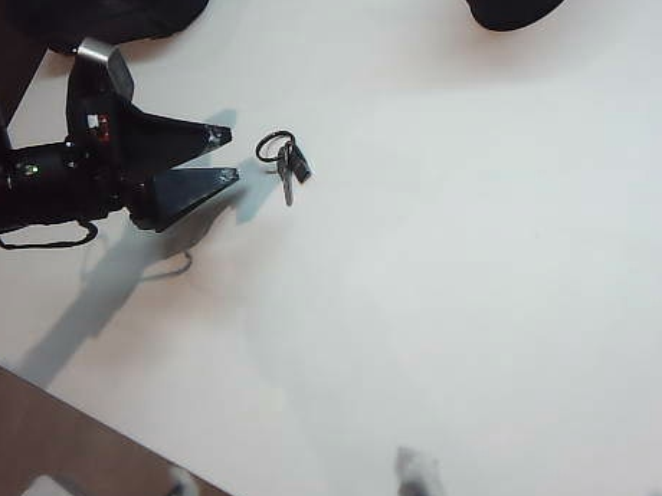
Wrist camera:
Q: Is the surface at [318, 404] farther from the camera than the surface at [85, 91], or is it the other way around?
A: The surface at [85, 91].
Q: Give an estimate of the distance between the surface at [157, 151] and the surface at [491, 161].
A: 228 millimeters.
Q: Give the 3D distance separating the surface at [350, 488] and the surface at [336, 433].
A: 34 millimeters.
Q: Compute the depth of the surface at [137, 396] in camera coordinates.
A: 543 millimeters.
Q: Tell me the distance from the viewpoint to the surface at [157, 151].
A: 460 millimeters.
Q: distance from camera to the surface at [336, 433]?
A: 402 millimeters.
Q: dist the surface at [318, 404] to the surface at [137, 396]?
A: 194 millimeters.
